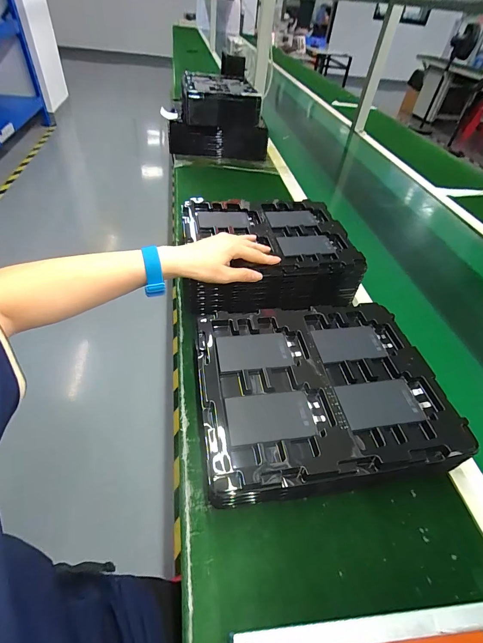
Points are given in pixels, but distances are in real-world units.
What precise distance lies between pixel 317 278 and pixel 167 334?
2.187ft

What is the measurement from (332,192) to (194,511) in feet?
4.761

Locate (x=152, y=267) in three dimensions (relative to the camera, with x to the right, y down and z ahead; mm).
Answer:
(-111, -67, 392)

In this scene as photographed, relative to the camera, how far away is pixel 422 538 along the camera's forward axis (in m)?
0.316

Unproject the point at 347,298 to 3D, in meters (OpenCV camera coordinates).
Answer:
(0.178, -0.039, 0.531)

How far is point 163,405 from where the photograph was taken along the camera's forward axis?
991 mm

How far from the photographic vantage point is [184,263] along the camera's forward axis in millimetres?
404

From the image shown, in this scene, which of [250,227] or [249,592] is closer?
[249,592]

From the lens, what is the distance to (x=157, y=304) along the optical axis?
40.60 inches

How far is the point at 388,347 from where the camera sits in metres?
0.417

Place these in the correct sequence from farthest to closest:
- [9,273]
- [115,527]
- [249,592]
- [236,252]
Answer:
[115,527], [236,252], [9,273], [249,592]

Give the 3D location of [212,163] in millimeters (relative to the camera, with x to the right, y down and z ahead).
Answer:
(-87, -474, 948)

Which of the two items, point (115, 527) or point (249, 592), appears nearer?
point (249, 592)

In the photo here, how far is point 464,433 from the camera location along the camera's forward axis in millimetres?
328

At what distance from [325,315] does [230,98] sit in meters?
0.762

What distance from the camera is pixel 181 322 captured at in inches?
19.15

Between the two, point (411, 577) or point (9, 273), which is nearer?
point (411, 577)

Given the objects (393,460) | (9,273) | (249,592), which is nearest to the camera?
(249,592)

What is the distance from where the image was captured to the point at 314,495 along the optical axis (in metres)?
0.332

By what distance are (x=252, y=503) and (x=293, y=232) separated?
421mm

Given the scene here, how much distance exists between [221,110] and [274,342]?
78.5 cm

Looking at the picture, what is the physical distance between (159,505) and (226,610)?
2.168ft

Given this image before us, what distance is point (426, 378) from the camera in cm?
37.7
